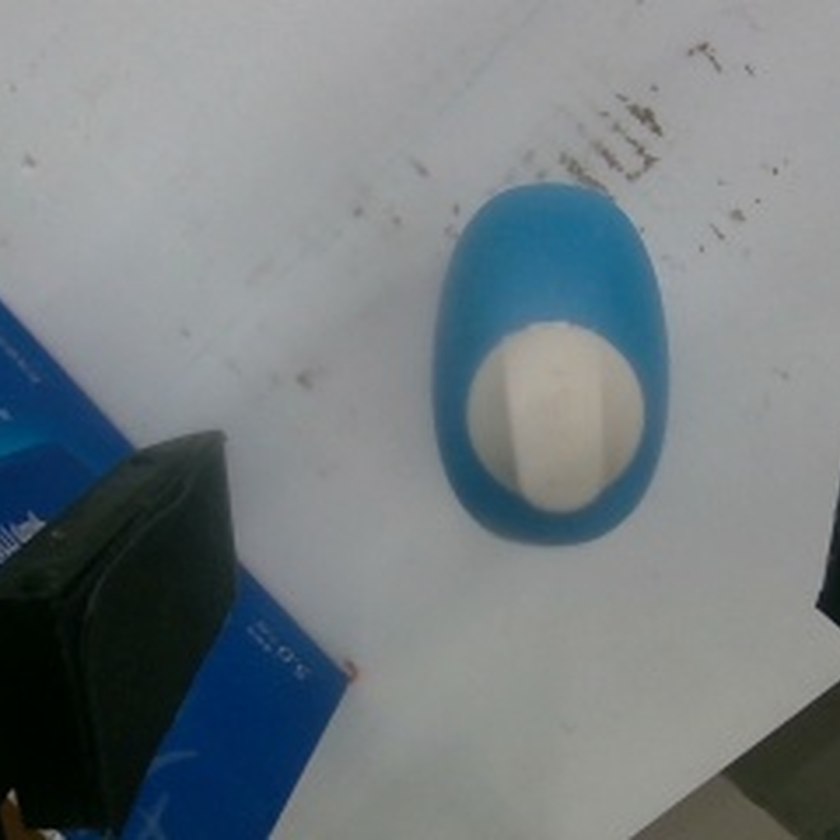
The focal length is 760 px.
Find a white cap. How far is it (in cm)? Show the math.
Location: (558, 393)
Endpoints: (494, 476), (618, 353)
Span in pixels = √((618 − 494)² + (476 − 353)²) = 175 px
True span ≈ 3.2 cm
Depth = focal length × true span / span in pixels = 760 × 3.2 / 175 = 13.9 cm
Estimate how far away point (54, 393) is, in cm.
32.1
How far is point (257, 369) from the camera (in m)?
0.34
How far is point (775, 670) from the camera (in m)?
0.34
